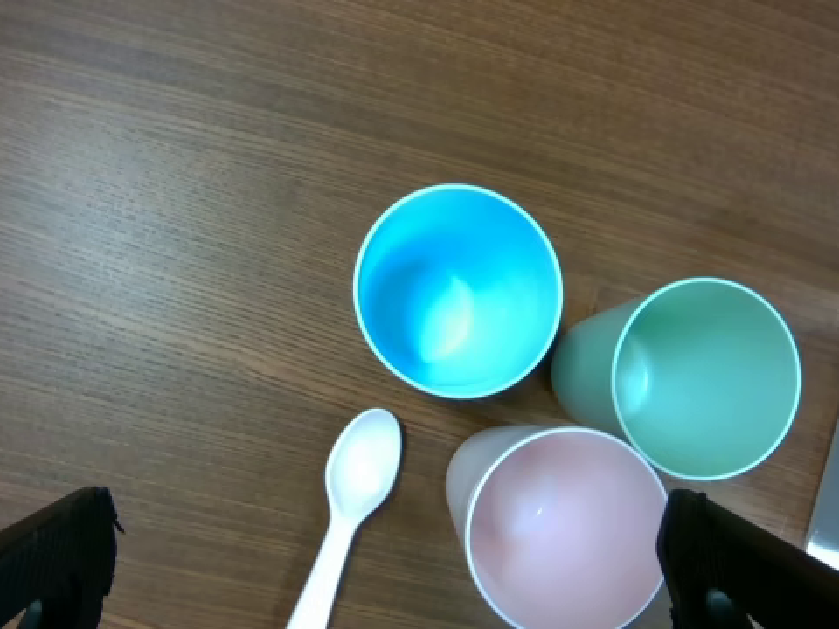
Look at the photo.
After a pan to centre the pink cup @ (554, 490) that stops halfway, on which side of centre does the pink cup @ (554, 490) remain, left or right? Answer: Right.
Which is horizontally closer to the image's left edge, the spoon @ (364, 456) or the pink cup @ (554, 490)? Answer: The spoon.
